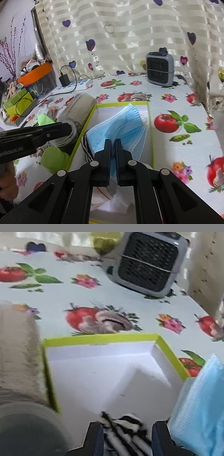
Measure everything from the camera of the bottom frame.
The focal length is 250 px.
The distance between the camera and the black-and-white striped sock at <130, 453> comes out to 6.4 inches.
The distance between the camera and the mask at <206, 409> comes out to 6.2 inches.
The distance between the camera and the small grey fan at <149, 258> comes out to 16.6 inches.
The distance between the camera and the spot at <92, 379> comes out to 10.6 inches.
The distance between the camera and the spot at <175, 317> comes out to 17.2 inches.
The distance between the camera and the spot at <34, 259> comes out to 18.7 inches.
